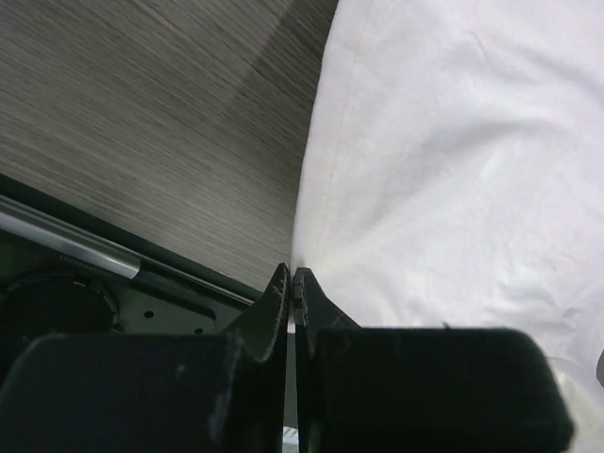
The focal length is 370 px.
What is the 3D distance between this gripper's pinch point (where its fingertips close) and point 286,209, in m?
0.122

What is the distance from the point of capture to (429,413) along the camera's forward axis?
0.099 feet

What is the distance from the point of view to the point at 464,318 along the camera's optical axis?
0.361 meters

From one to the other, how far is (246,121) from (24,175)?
0.128m

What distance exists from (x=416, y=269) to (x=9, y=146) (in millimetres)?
295

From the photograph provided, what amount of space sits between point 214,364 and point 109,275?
0.244m

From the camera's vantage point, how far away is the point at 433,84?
256 millimetres

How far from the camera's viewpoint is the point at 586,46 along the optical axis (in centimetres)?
28.4

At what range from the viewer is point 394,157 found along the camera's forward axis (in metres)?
0.270

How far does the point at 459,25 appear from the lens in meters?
0.241

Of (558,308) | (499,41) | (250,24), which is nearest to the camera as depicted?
(250,24)

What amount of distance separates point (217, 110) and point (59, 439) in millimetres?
214

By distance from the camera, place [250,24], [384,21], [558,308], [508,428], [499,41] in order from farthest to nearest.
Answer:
[558,308] → [499,41] → [384,21] → [250,24] → [508,428]

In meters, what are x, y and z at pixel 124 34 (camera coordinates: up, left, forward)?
(0.100, 0.092, 0.189)

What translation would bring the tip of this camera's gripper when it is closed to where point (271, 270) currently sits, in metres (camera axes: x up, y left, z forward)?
(-0.014, 0.021, 0.137)

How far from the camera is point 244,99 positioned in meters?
0.223

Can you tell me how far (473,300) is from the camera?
0.361 metres

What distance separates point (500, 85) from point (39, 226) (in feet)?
1.069

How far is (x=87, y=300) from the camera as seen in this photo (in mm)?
220

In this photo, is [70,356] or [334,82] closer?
[70,356]

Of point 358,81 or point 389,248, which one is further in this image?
point 389,248

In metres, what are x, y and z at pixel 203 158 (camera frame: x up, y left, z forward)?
(0.044, 0.062, 0.231)

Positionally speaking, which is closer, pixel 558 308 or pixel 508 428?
pixel 508 428

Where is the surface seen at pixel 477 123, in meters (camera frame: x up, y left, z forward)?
(0.080, -0.133, 0.280)

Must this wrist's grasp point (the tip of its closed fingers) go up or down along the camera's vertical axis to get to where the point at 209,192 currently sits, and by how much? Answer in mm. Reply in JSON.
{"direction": "up", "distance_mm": 42}

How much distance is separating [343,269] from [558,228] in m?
0.244

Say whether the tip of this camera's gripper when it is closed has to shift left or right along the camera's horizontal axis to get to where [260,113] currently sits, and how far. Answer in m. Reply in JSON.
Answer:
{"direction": "left", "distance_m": 0.023}
